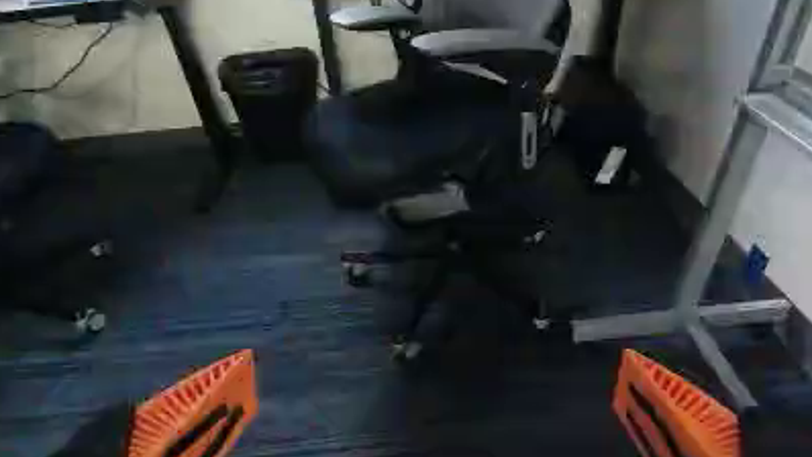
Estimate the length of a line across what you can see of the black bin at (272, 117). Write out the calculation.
Actual span ≈ 43.8 cm
Edges: (267, 52), (277, 162)
Span in the image = √((277 - 267)² + (162 - 52)²) = 110 px
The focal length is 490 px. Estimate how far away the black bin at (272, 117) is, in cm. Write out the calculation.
Depth = focal length × actual span / span in the image = 490 × 43.8 / 110 = 195.1 cm
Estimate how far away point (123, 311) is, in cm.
145.4
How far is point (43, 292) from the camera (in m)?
1.51
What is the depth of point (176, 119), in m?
2.20
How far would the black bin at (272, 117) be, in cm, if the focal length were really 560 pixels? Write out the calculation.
Depth = focal length × actual span / span in the image = 560 × 43.8 / 110 = 223.0 cm
